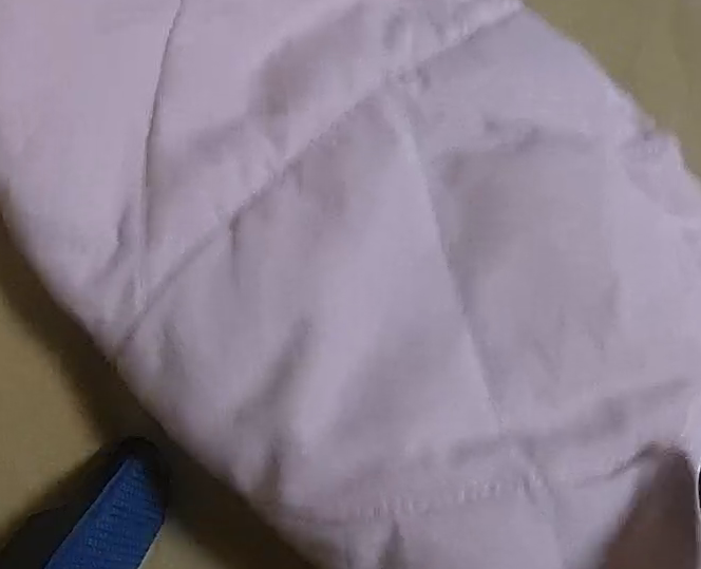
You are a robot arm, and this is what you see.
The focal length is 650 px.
Taking depth into account, the point at [266, 12] and the point at [155, 532] are 9.7 cm apart.
The depth of the point at [527, 344] is 11.1 cm.
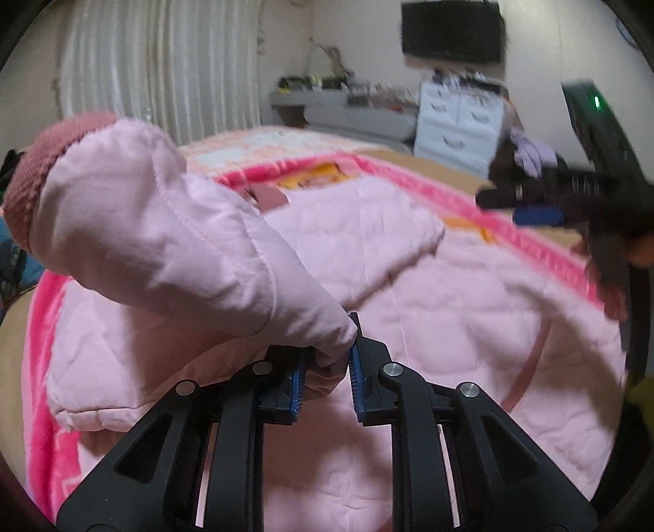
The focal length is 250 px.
Taking depth into account, the point at [312, 244] and the point at [465, 74] are 169.4 cm apart.
The depth of the point at [465, 74] is 110.0 cm.
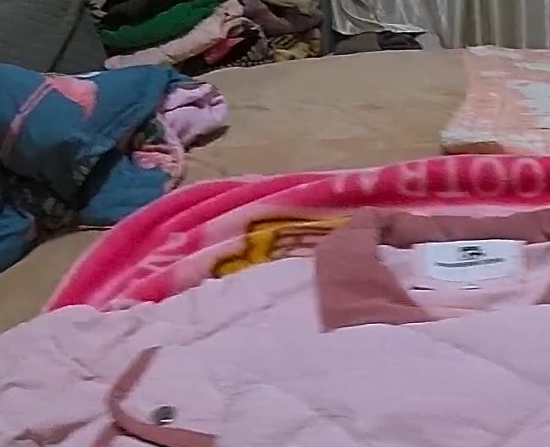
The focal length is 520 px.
Taking depth into account, the point at [391, 52] and the point at [3, 189] are 117.3 cm apart.
The depth of the point at [391, 52] is 152.2 cm.
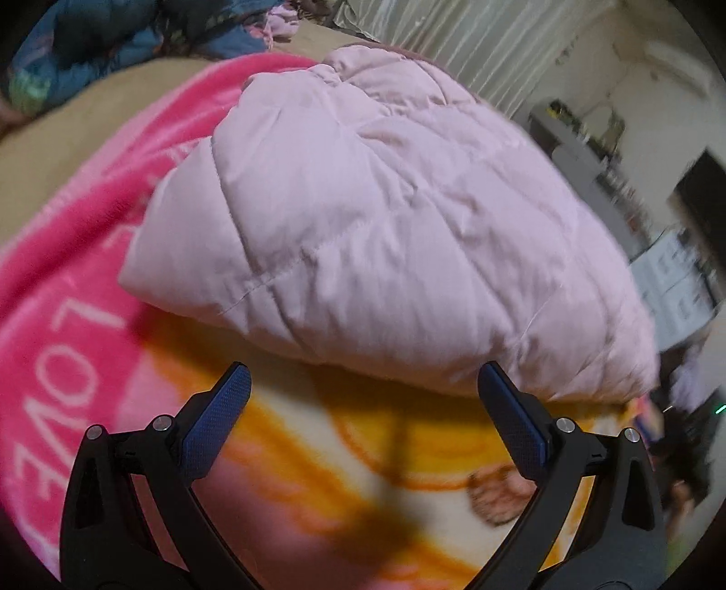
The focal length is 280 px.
Taking depth into account, the point at [439, 396] and the point at [179, 363] are 15.0 cm apart.
The depth of the point at [199, 179] is 8.4 cm.
